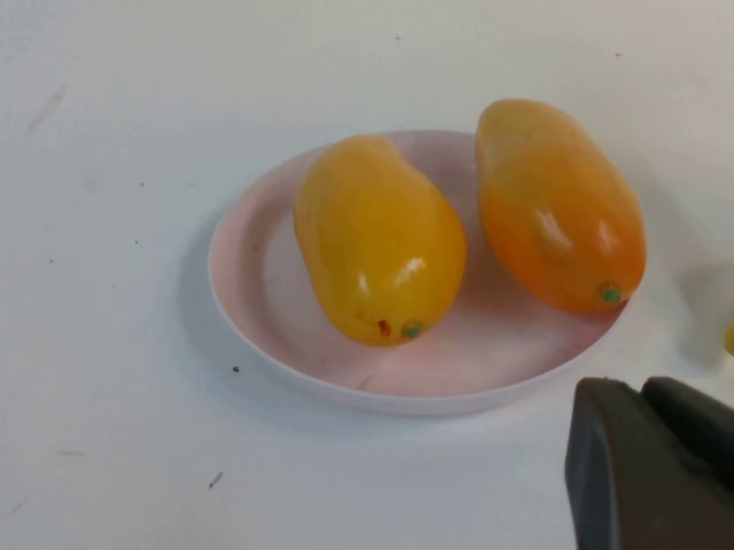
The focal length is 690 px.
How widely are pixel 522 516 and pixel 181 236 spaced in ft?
0.698

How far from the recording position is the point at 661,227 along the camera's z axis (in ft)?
1.078

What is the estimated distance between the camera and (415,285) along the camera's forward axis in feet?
0.773

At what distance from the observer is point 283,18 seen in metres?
0.546

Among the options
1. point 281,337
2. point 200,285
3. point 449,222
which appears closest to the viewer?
point 449,222

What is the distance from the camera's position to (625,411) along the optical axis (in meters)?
0.098

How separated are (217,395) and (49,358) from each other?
7.8 centimetres

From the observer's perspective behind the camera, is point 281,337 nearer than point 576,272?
No

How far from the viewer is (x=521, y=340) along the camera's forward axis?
0.279 m

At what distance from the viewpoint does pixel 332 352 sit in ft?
0.915

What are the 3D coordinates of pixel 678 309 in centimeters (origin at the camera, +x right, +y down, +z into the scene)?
(13.0, 1.1, 28.8)

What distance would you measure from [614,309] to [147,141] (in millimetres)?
289

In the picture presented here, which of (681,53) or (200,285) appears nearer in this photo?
(200,285)

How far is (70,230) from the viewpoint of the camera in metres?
0.357

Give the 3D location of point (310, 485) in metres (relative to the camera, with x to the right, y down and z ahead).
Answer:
(-0.018, 0.069, 0.237)

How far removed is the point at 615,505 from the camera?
2.99 inches

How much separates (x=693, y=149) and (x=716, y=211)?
0.055 meters

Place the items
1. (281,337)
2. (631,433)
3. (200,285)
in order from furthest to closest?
(200,285) → (281,337) → (631,433)

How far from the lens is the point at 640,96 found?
16.56 inches

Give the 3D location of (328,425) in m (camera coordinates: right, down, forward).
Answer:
(-0.013, 0.052, 0.255)

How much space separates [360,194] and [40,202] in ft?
0.704

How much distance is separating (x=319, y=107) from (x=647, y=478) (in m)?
0.387

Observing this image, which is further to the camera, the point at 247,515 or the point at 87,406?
the point at 87,406
